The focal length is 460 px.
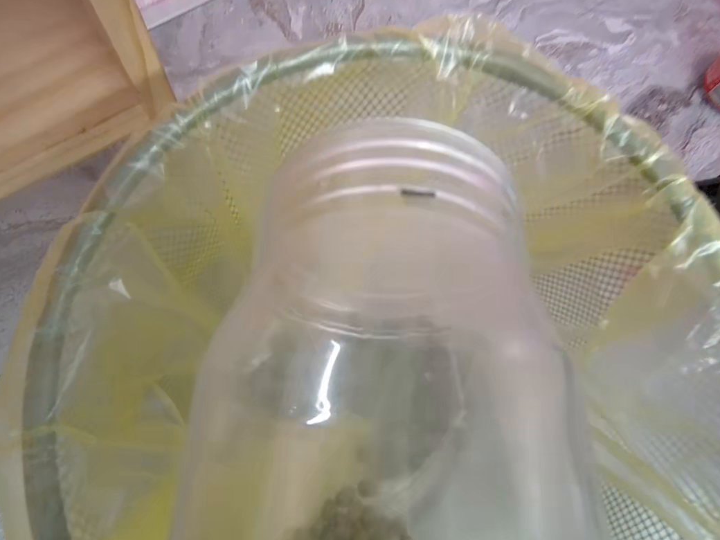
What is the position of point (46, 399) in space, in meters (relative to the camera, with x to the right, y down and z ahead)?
(-0.084, 0.033, 0.126)

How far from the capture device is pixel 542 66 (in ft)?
0.583

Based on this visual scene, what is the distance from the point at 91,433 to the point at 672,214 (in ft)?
0.664

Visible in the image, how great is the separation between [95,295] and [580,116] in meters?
0.176

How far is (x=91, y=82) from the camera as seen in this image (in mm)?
222

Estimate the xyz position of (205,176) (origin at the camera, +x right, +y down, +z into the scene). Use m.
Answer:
(-0.055, -0.030, 0.174)

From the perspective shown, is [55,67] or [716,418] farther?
[55,67]

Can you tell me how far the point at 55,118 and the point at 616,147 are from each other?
232mm

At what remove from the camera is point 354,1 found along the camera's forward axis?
52.7 cm

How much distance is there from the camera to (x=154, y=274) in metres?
0.166

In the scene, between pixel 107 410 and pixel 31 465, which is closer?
pixel 31 465

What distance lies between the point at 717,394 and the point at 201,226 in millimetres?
196

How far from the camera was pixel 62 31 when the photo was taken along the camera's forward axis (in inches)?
8.97

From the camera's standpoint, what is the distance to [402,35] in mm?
171

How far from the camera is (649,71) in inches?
21.11

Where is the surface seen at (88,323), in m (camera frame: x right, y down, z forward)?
(-0.078, 0.015, 0.137)

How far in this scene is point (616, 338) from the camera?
0.183 m

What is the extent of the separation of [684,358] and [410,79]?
0.137 meters

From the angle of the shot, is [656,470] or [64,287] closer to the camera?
[64,287]

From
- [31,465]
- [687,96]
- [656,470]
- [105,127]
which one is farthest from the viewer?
[687,96]

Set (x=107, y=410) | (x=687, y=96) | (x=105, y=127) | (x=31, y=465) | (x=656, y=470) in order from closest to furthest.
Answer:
(x=31, y=465) → (x=107, y=410) → (x=656, y=470) → (x=105, y=127) → (x=687, y=96)

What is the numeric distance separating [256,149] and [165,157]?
0.122 feet

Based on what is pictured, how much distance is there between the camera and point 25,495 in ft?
0.391
